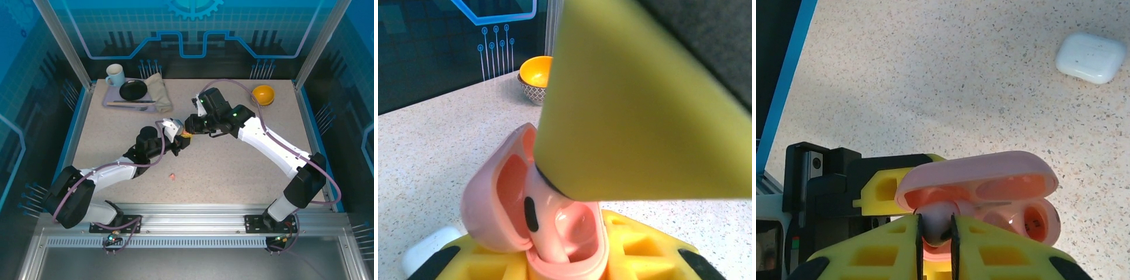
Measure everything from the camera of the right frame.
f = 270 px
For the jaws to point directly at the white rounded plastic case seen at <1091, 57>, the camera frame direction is up.
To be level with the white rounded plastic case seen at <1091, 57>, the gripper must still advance 7.9 inches.
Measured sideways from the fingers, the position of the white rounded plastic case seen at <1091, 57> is 6.1 inches right.
